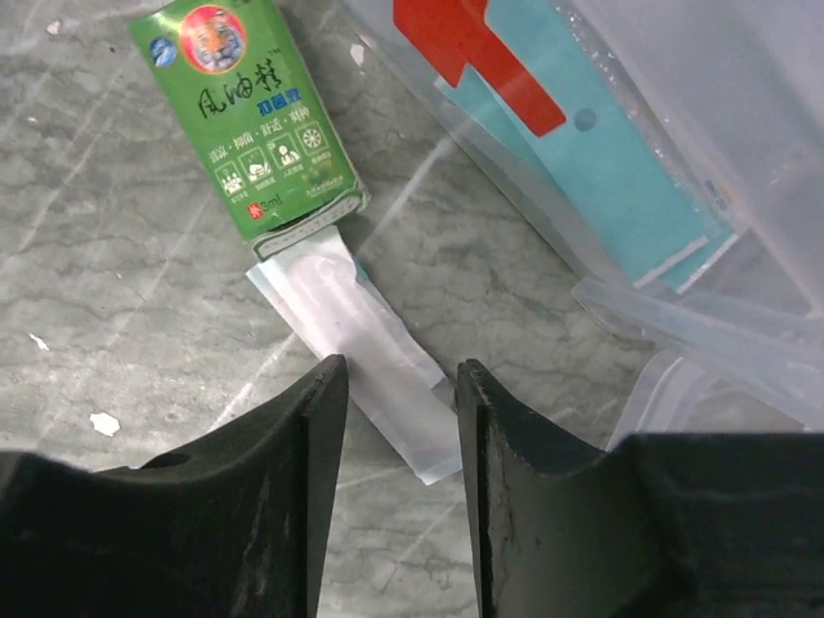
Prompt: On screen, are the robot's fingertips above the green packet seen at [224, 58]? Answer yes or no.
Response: no

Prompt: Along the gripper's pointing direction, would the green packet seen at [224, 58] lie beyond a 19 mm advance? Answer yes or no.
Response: yes

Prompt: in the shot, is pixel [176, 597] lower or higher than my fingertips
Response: lower

